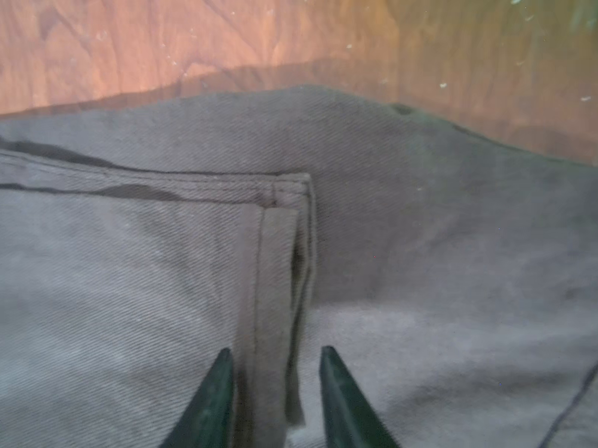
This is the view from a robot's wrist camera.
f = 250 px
> how much the gripper must go left-right, up-down and front-back for touching the cloth at 480,251?
A) right 9.1 centimeters / down 2.5 centimeters / forward 3.2 centimeters B) right 9.1 centimeters / up 2.5 centimeters / forward 3.2 centimeters C) left 9.1 centimeters / up 2.5 centimeters / forward 3.2 centimeters D) left 9.1 centimeters / down 2.5 centimeters / forward 3.2 centimeters
B
